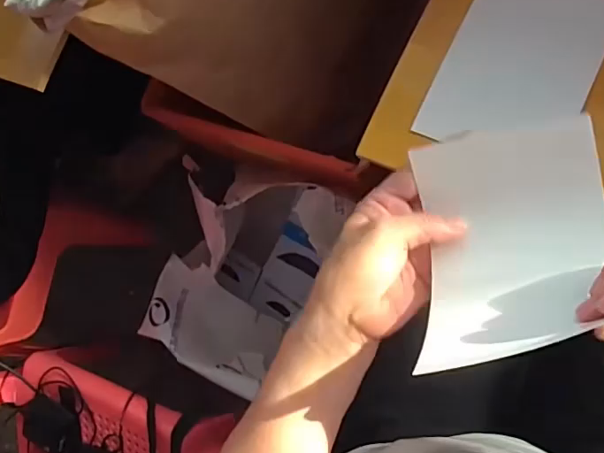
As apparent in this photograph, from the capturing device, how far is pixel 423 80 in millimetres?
436

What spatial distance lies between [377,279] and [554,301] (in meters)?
0.11

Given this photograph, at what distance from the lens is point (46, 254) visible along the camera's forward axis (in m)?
0.86

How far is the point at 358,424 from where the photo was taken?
1.697 feet

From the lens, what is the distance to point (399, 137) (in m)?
0.43

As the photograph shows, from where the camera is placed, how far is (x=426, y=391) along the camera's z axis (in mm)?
500

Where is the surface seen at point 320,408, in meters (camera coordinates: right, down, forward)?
(0.009, 0.121, 0.353)

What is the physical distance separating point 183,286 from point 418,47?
1.969 feet

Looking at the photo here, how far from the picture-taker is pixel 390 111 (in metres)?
0.44

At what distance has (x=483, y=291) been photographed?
1.113 feet

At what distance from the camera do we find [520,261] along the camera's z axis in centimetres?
33.6

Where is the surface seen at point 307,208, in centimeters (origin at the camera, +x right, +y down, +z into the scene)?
(0.8, -2.4, 74.7)

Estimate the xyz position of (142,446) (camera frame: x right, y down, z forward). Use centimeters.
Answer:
(-26.1, 31.7, 76.1)

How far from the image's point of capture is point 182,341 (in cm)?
85.6
